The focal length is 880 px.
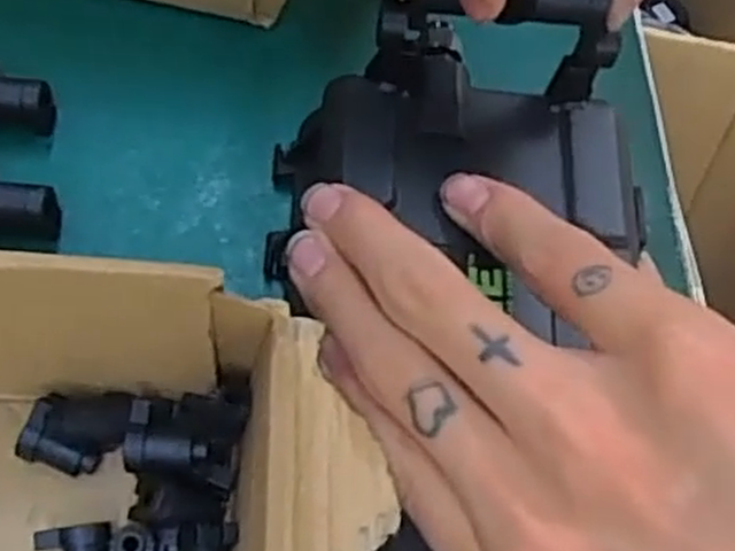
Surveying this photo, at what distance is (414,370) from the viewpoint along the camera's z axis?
0.183 metres

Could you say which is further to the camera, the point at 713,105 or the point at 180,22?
the point at 713,105

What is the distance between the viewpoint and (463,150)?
0.246m

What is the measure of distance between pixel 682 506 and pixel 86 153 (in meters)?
0.197

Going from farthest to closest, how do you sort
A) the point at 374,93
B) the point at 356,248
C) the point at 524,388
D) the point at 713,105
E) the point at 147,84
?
the point at 713,105 > the point at 147,84 > the point at 374,93 > the point at 356,248 > the point at 524,388

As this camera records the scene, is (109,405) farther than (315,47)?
No

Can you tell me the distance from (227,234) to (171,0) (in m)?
0.087

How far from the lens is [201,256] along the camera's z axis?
0.846 ft

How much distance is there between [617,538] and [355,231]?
8.7 centimetres

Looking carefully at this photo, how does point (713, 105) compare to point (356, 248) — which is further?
point (713, 105)

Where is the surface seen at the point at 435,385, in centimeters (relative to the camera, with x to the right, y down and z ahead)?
(1.4, 2.2, 18.1)

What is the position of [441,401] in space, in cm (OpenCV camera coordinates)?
(1.5, 2.5, 17.9)

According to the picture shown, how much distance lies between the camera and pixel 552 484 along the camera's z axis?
16.6 cm

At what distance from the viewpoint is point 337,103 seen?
24.9cm

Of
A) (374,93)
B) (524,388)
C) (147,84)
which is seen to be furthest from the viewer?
(147,84)

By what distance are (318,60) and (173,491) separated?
14.8 centimetres

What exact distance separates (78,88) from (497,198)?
143 millimetres

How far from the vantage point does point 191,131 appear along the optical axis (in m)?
0.277

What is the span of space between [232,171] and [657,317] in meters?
0.146

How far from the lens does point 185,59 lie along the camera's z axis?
28.8cm

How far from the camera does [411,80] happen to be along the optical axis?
0.826ft

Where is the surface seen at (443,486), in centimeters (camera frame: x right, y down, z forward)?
(1.5, 4.3, 18.0)

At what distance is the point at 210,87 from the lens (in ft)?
0.932
